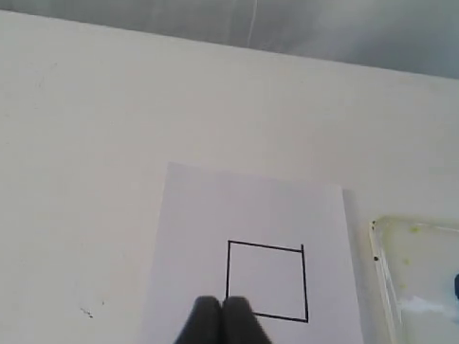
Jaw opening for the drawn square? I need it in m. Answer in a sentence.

To fit around the drawn square, the fingers should spread 0.081m.

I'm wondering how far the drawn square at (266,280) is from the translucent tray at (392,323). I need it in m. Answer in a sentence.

Taking depth into account, the translucent tray and the drawn square are 0.131m apart.

